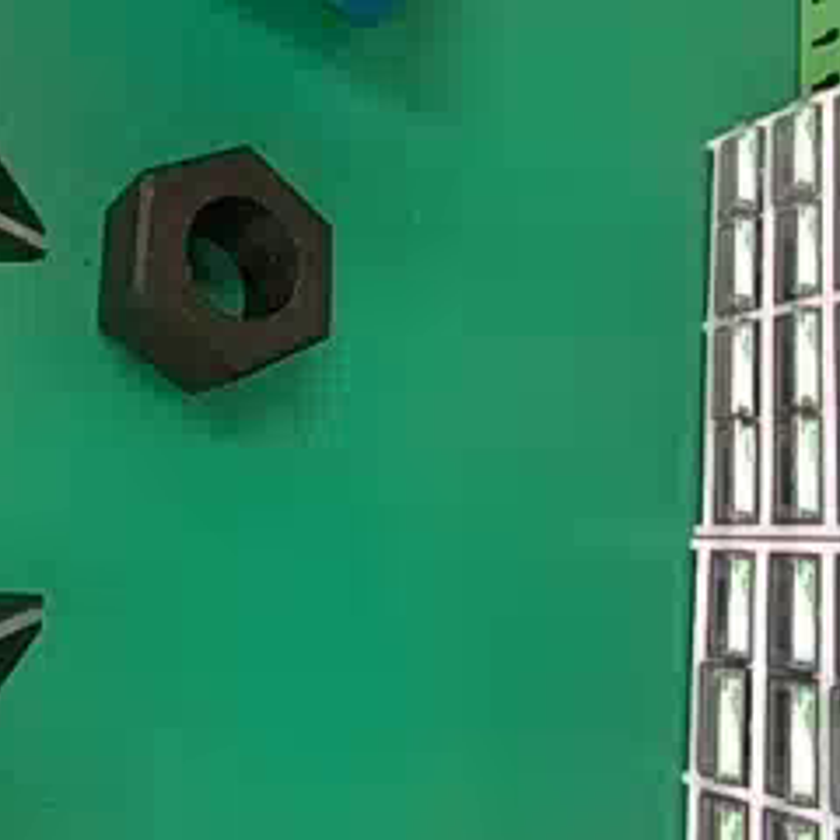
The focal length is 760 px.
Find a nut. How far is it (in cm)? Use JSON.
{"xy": [155, 292], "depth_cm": 27.9}
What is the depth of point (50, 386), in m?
0.300
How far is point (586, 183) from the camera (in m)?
0.524
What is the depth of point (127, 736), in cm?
30.4
